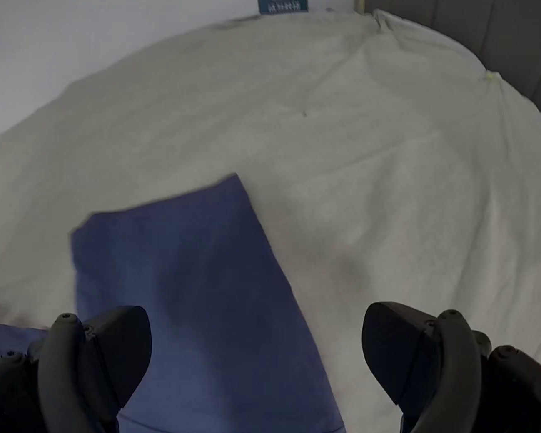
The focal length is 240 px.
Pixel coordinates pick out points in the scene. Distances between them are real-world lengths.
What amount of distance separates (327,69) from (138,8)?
2.085 ft

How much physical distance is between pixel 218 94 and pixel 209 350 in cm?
29.7

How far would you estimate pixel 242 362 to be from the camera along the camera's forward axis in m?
0.134

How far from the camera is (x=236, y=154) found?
22.4 cm

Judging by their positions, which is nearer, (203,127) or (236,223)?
(236,223)

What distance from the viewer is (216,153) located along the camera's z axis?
228 millimetres

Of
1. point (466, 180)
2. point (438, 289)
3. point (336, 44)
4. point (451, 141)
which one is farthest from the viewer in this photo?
point (336, 44)

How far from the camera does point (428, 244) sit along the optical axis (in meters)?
0.165

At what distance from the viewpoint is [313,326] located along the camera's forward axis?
0.477 feet

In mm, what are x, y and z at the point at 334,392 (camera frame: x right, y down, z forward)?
(42, 114, 123)

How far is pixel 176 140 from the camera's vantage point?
0.801 ft

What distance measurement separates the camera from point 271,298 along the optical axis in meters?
0.155

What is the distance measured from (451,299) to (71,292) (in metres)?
0.316

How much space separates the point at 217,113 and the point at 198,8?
59.2cm

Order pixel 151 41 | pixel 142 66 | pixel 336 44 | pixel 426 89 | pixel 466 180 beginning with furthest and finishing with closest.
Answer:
pixel 151 41, pixel 142 66, pixel 336 44, pixel 426 89, pixel 466 180

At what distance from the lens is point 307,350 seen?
0.447 feet

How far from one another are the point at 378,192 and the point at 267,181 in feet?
0.323

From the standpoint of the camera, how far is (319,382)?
12.5cm

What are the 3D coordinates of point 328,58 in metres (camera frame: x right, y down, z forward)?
(0.100, -0.260, 0.328)

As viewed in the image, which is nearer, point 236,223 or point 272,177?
point 236,223

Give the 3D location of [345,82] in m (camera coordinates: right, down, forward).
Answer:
(0.108, -0.184, 0.284)

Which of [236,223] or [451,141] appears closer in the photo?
[236,223]

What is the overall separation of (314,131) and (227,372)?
0.227 m
